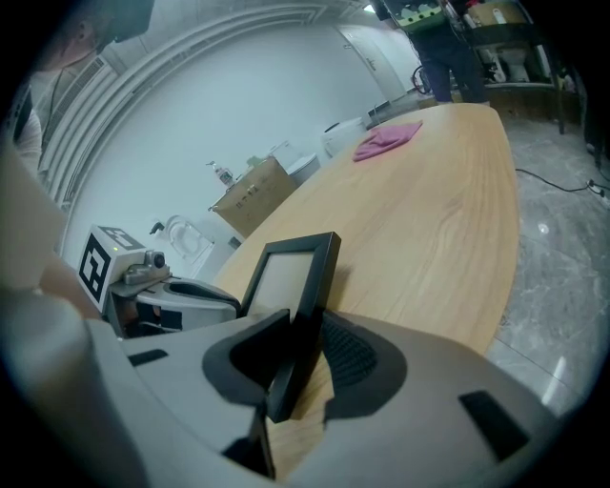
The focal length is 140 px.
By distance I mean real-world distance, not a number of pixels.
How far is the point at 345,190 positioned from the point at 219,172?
1220 mm

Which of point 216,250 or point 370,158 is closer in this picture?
point 370,158

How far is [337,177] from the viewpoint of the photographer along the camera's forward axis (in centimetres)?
30.9

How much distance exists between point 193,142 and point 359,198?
1899 millimetres

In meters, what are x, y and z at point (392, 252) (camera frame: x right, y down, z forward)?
(0.076, 0.008, 0.114)

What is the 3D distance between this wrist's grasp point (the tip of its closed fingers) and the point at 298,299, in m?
0.009

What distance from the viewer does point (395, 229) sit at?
4.99 inches

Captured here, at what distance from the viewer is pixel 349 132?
4.184ft

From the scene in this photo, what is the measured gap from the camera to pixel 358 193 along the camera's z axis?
211 millimetres

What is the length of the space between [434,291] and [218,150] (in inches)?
74.90

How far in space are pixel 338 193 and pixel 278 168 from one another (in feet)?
2.699

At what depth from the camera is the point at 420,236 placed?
0.103m

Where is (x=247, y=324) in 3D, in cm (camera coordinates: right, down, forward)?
(-3.4, 4.8, 7.5)

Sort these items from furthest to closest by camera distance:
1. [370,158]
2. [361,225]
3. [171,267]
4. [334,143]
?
1. [334,143]
2. [171,267]
3. [370,158]
4. [361,225]

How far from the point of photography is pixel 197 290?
0.155 m

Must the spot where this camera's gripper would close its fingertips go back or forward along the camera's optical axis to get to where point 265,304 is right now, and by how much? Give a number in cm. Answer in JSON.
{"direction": "forward", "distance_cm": 2.5}

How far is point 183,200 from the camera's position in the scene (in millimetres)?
1297

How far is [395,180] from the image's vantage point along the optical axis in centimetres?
17.3

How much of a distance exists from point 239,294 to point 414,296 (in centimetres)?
25.1

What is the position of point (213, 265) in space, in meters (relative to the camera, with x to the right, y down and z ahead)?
(-0.825, 0.201, 1.166)

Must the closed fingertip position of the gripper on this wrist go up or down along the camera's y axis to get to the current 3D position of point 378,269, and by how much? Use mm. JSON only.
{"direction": "up", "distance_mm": 31}

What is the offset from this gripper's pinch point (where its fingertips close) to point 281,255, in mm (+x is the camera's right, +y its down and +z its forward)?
(-15, -41, 33)

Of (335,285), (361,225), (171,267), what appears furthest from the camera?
(171,267)

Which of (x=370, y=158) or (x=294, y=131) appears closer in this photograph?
(x=370, y=158)

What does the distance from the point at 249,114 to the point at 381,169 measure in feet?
6.110

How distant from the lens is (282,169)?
93.5 cm

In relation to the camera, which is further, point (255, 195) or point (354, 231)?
point (255, 195)
